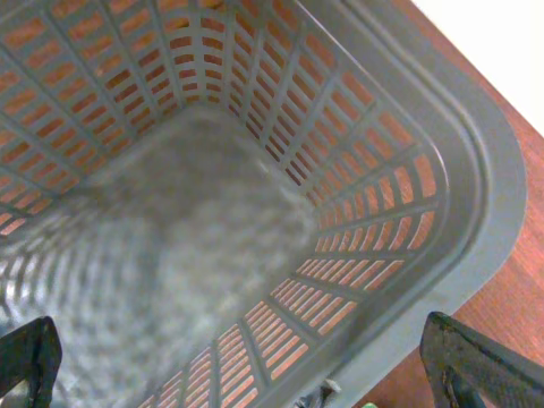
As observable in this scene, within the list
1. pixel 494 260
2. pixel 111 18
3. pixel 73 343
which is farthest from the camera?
pixel 73 343

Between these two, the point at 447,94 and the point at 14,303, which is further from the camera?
the point at 14,303

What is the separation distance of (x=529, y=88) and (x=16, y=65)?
0.570 metres

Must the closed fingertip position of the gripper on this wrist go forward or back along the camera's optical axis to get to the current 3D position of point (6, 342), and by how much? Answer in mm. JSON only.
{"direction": "back", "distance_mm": 22}

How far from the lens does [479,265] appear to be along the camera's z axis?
18.0cm

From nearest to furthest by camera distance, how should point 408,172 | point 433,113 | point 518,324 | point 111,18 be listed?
point 433,113, point 408,172, point 111,18, point 518,324

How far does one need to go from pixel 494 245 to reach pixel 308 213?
25.5 centimetres

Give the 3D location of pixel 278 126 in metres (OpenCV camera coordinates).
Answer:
(0.005, -0.077, 0.369)

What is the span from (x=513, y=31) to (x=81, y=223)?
22.23 inches

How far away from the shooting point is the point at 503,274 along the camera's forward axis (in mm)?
476

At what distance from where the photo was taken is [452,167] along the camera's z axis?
203 millimetres

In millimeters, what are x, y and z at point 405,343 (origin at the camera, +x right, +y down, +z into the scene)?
(60, 63, 170)

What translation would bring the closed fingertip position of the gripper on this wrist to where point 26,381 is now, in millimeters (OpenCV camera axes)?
(-48, 7, -16)

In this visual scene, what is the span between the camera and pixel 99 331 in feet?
1.263

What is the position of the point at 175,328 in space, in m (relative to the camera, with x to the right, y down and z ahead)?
(-0.106, 0.135, 0.393)

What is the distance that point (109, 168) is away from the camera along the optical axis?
16.39 inches

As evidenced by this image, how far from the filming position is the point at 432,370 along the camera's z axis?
0.303 ft

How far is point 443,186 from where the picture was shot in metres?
0.209

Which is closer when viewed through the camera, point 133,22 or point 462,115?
point 462,115

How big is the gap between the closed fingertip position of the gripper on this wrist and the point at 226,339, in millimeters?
278

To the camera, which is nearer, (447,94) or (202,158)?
(447,94)

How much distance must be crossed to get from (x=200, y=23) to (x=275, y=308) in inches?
10.03

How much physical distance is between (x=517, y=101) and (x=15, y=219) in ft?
2.102

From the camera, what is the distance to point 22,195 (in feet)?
1.144

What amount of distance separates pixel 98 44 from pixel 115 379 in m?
0.327

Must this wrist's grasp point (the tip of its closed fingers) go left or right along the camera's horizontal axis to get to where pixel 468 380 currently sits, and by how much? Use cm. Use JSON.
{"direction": "right", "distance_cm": 4.8}

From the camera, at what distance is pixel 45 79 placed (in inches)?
10.34
